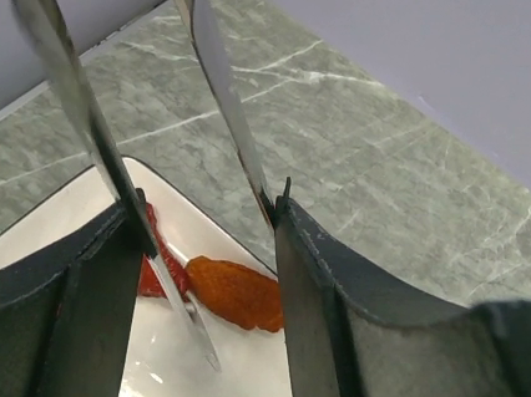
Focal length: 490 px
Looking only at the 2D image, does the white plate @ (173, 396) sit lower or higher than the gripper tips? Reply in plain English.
The white plate @ (173, 396) is lower in the 2D image.
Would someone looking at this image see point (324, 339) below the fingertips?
Yes.
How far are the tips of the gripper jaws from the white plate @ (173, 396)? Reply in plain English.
About 163 mm.
